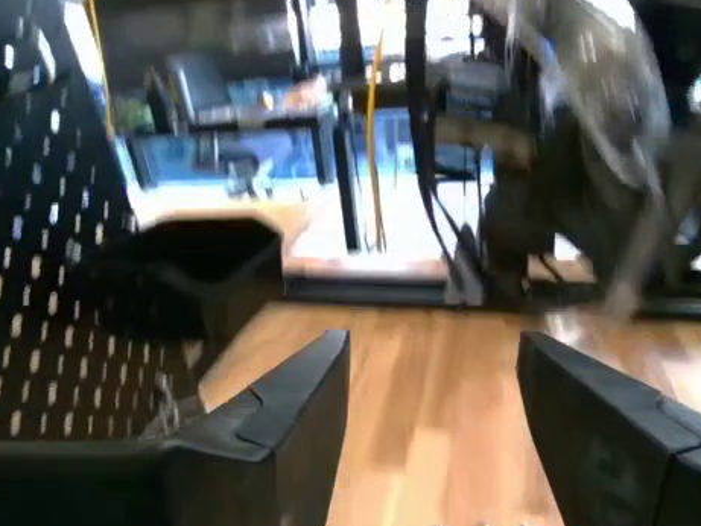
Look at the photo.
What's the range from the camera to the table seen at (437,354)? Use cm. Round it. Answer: 61 cm
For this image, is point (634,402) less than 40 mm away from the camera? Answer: no
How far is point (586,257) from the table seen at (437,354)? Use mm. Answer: 427 mm
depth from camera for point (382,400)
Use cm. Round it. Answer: 55 cm
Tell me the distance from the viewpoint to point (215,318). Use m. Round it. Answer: 0.29 m
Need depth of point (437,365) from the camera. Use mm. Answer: 588 mm
